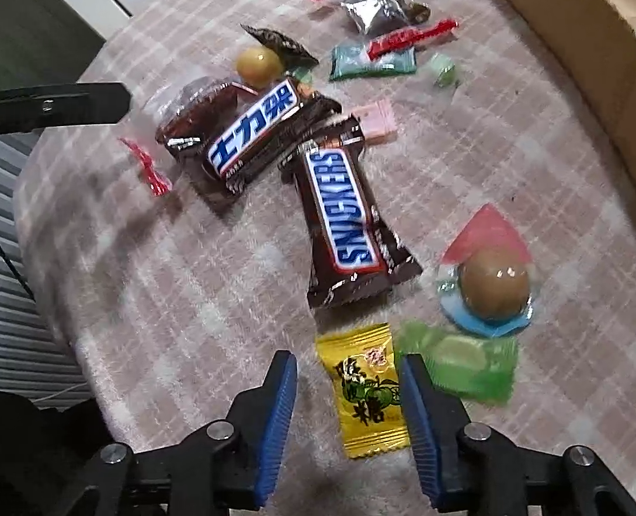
Pixel (199,119) appears at a camera distance of 16.8 cm.
The camera is separated from pixel (404,205) by 14.7 cm.
Checking pixel (125,165) against pixel (407,101), the farther from the camera turns out to be pixel (125,165).
Pixel (199,119) and pixel (358,150) sit about 8.3 cm from each other.
From the viewpoint of this photo, pixel (69,135) is 26.4 cm away.
The camera depth at pixel (358,150) is 15.4 cm.
